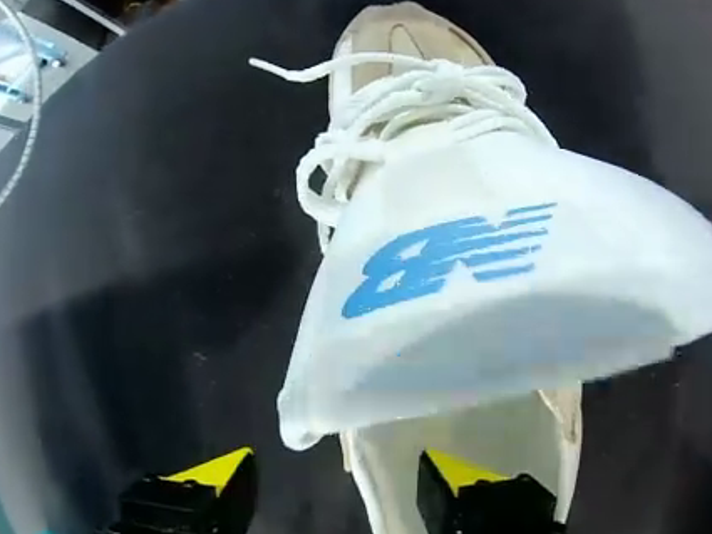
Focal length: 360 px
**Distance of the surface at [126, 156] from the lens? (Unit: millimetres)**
246 millimetres

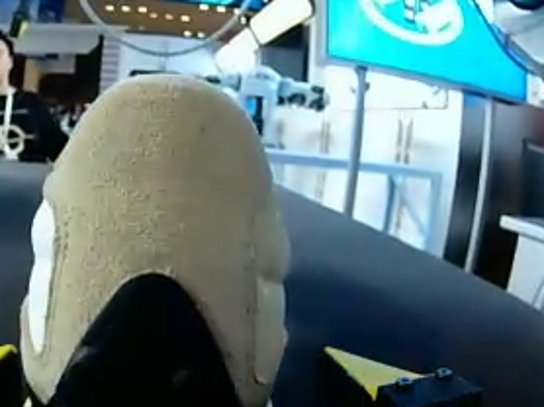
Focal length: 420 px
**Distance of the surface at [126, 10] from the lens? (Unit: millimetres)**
5857 millimetres

